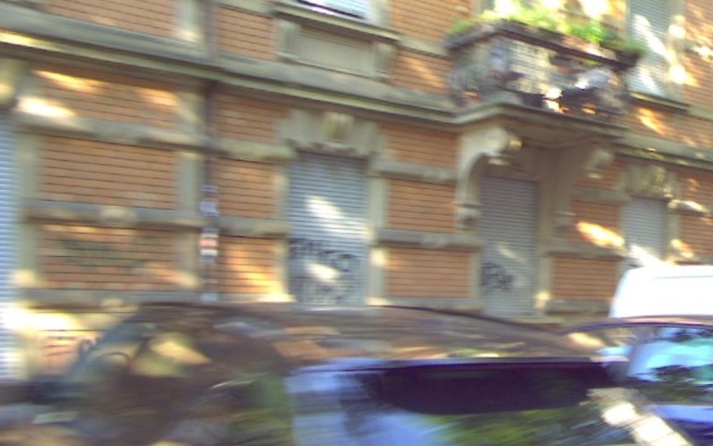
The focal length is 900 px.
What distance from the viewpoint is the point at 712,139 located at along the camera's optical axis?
14.8 m

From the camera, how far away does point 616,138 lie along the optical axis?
527 inches

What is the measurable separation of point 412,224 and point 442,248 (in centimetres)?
55

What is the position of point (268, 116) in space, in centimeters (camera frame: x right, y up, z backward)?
(-95, 114, -1087)

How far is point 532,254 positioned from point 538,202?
736 mm

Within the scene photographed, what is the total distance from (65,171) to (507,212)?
19.0 ft

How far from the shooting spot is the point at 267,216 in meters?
10.7

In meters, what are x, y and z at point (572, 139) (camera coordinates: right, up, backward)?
(3.04, 1.16, -12.59)

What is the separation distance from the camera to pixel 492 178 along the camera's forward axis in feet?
41.5

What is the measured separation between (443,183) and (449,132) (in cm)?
67

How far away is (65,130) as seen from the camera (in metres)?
9.66

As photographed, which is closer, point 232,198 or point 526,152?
point 232,198

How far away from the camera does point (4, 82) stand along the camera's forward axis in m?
9.40

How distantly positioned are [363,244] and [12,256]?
390 cm

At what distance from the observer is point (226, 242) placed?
10503 mm

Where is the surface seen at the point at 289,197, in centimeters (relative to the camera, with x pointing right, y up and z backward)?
(-75, 27, -1109)

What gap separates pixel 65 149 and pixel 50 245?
0.92 metres

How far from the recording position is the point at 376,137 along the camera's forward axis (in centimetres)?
1154

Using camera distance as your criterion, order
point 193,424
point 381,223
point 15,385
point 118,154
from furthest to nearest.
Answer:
point 381,223 > point 118,154 > point 15,385 > point 193,424

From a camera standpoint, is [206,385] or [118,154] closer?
[206,385]

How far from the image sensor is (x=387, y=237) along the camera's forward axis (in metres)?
11.4

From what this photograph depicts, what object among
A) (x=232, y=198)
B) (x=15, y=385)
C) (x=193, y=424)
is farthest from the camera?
(x=232, y=198)

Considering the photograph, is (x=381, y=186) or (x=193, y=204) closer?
(x=193, y=204)
